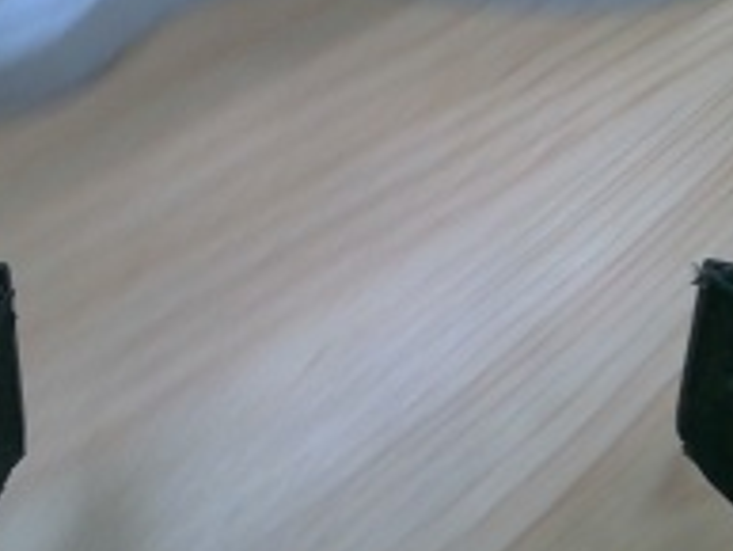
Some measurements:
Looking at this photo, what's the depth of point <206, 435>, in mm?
Around 126 mm
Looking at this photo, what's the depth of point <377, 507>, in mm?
Around 124 mm
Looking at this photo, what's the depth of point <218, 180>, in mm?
Around 148 mm
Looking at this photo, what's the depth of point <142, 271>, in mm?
Around 137 mm
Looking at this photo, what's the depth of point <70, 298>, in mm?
Around 134 mm
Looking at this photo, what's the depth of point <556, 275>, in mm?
Around 146 mm
